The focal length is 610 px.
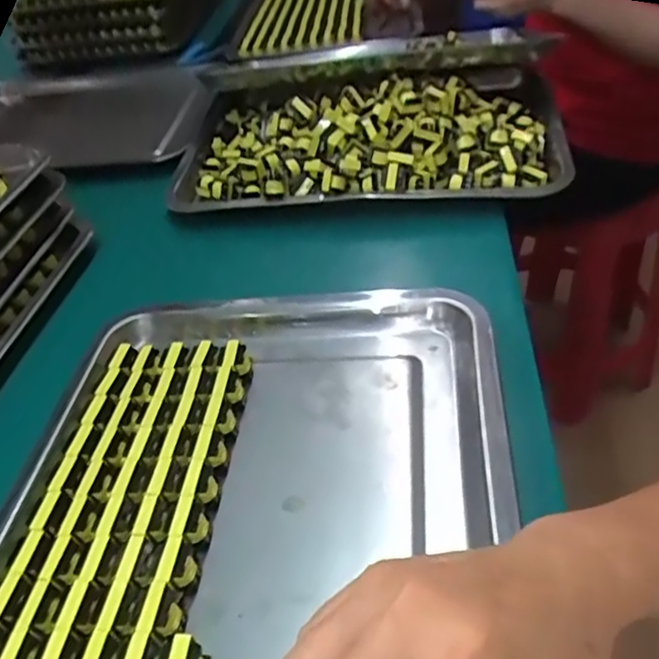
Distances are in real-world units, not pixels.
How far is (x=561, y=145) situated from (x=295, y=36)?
0.538 metres

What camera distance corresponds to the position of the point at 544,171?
55.2 cm

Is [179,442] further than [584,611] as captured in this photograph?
Yes

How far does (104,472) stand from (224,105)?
1.735ft

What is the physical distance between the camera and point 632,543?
24.3 cm

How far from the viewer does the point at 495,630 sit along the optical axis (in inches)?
7.12

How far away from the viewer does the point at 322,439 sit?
1.227 feet

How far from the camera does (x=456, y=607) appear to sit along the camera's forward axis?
0.620ft

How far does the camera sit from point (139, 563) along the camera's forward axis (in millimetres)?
314

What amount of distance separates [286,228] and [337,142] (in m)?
0.096

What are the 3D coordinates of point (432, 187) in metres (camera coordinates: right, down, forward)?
(0.094, -0.130, 0.562)

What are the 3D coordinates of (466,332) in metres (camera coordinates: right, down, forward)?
(0.094, 0.002, 0.419)

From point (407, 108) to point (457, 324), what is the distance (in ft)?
0.871

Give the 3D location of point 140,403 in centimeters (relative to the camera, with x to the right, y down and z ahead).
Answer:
(-12.4, 4.9, 40.2)

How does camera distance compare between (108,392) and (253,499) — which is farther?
(108,392)

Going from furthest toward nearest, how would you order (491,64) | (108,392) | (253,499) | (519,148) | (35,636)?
(491,64), (519,148), (108,392), (253,499), (35,636)

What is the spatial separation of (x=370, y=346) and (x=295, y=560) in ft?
0.546

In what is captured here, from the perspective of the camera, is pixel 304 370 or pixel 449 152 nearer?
pixel 304 370

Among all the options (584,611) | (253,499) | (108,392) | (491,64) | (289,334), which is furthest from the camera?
(491,64)

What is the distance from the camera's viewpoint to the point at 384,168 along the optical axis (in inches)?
22.42

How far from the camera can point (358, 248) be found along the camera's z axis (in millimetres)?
557

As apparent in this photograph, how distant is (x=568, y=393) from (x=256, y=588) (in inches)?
54.44

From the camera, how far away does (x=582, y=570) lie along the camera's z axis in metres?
0.222
